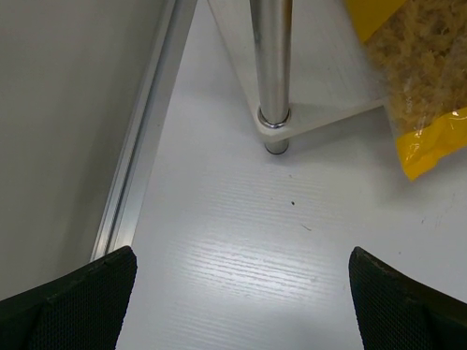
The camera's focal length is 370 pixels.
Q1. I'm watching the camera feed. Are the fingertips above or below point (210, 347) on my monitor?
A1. above

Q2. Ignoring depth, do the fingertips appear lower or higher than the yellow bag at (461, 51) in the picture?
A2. lower

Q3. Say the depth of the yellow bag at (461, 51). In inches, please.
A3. 11.4in

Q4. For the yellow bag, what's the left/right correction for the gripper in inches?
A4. 6.7in to the right

